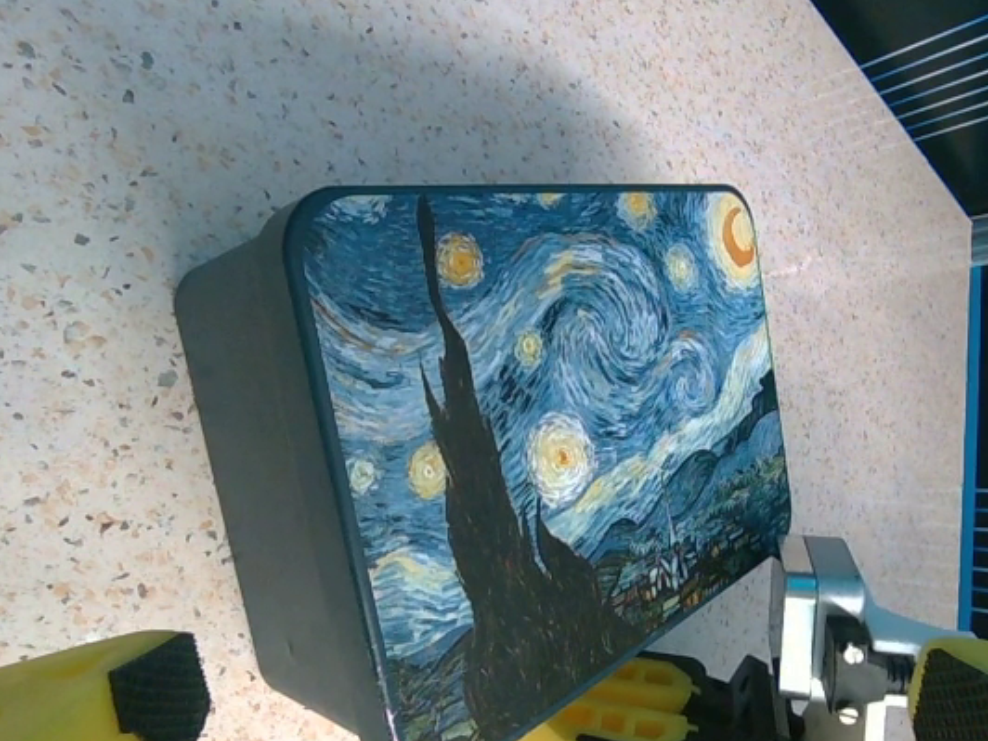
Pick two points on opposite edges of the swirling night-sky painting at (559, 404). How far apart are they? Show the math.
Real span ~ 12.3 cm
Endpoints: (516, 191), (612, 663)
Span in the image = sqrt((612 - 516)**2 + (663 - 191)**2) = 482 px
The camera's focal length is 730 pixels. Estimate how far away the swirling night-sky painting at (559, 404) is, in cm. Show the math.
Distance = focal length * real span / span in the image = 730 * 12.3 / 482 = 18.6 cm
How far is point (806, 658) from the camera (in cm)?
20.9
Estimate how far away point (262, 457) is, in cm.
16.4
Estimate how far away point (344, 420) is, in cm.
14.1
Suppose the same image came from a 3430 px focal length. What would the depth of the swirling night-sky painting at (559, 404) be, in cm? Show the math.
Distance = focal length * real span / span in the image = 3430 * 12.3 / 482 = 87.5 cm
